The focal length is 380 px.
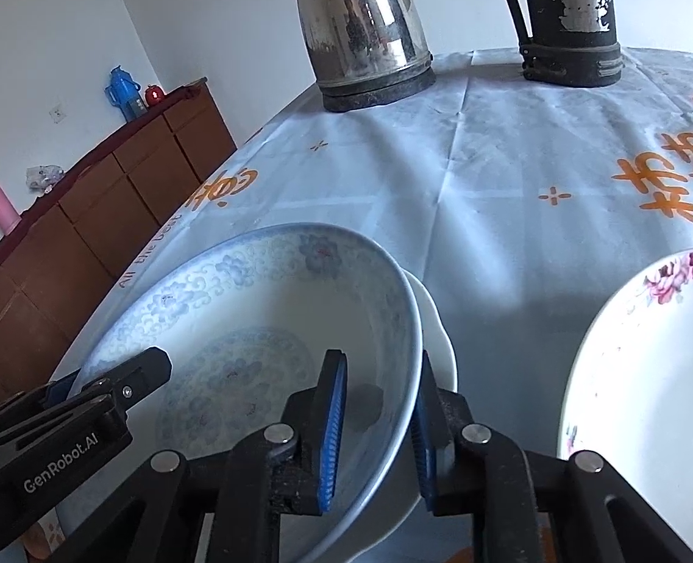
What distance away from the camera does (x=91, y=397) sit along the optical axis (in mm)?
111

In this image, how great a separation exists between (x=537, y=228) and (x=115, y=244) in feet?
6.348

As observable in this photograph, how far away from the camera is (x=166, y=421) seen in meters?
0.149

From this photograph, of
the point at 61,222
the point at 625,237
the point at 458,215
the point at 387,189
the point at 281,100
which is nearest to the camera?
the point at 625,237

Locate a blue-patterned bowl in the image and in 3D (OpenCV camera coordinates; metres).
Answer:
(271, 327), at (-0.034, 0.021, 0.167)

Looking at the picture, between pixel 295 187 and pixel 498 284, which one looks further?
pixel 295 187

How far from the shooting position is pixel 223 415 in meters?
0.147

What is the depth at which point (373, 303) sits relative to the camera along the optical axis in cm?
13.5

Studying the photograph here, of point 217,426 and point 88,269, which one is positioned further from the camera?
point 88,269

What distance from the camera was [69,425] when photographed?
0.286 feet

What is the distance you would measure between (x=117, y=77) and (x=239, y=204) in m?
2.277

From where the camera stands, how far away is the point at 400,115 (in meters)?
0.370

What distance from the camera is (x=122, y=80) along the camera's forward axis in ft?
5.814

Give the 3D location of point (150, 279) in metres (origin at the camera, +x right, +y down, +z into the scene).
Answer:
(-0.171, 0.000, 0.295)

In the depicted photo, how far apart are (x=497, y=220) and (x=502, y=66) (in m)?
0.350

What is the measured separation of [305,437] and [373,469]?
1.8 cm

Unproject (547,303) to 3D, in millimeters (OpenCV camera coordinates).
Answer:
(94, 11, 158)

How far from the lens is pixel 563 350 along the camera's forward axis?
0.139 meters

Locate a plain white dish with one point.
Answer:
(439, 333)
